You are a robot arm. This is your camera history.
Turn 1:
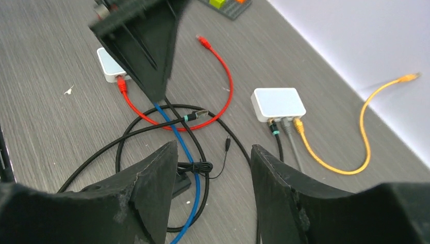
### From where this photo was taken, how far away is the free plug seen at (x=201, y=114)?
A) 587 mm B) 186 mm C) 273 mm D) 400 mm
D

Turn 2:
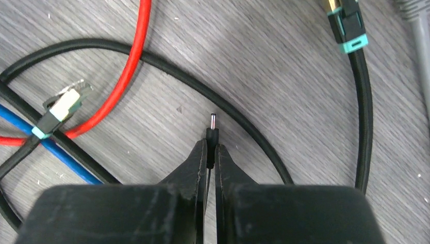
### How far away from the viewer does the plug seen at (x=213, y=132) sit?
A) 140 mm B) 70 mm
A

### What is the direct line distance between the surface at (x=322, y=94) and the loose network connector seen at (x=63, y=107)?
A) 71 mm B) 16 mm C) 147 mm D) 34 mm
C

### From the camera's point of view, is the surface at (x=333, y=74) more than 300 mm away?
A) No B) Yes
A

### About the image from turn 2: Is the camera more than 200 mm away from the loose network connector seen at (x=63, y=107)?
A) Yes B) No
B

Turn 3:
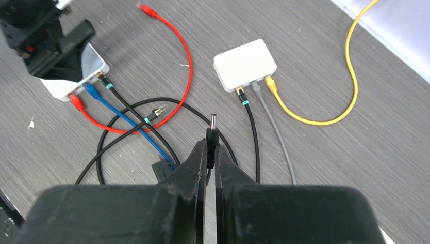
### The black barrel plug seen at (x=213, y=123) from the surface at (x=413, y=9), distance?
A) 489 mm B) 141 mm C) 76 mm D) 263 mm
A

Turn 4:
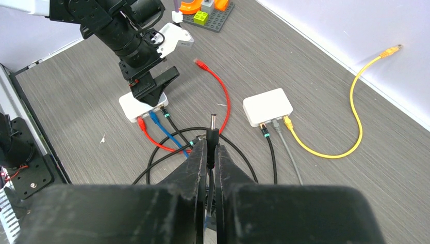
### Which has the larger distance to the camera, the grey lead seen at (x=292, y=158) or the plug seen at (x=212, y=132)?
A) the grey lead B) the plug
A

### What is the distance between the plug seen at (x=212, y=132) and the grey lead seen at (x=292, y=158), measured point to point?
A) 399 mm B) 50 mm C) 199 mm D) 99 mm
A

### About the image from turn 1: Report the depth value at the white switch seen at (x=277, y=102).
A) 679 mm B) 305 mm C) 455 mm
C

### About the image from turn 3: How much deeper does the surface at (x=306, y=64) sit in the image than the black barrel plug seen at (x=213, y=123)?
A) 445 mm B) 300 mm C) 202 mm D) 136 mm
B

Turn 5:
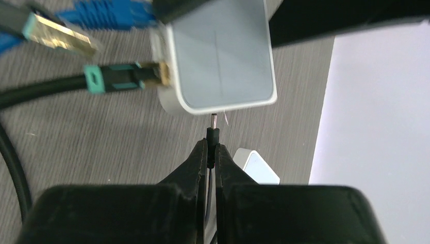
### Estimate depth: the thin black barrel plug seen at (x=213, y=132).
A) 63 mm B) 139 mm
B

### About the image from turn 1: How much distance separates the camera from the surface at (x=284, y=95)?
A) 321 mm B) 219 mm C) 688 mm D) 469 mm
D

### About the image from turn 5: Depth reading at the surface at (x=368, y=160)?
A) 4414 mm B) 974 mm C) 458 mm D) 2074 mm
C

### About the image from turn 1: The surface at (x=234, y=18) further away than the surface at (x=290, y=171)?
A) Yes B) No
A

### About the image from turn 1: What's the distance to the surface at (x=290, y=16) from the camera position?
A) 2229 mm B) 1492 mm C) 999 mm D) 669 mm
D

